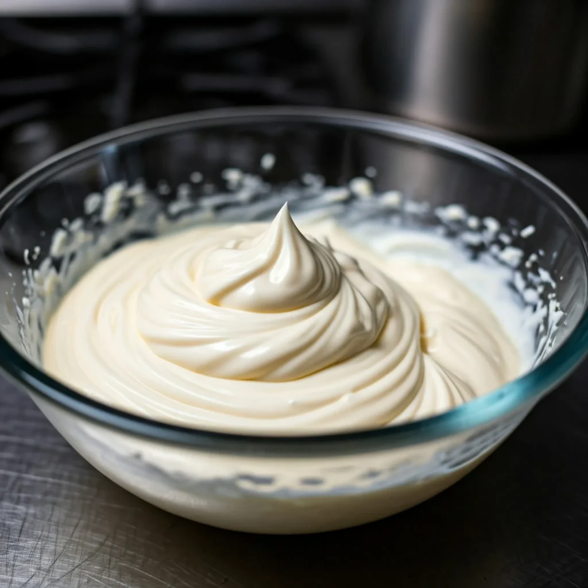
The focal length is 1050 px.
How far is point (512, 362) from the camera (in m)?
0.433
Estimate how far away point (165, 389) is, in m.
0.380
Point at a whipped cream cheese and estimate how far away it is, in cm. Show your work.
Location: (275, 333)
Edges: (50, 322), (512, 343)
Size in pixels = √((512 - 50)² + (343 - 322)²) = 462 px
True size ≈ 17.5 cm
Distance = focal length · true size / size in pixels = 1050 · 17.5 / 462 = 39.8 cm
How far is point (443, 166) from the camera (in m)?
0.494
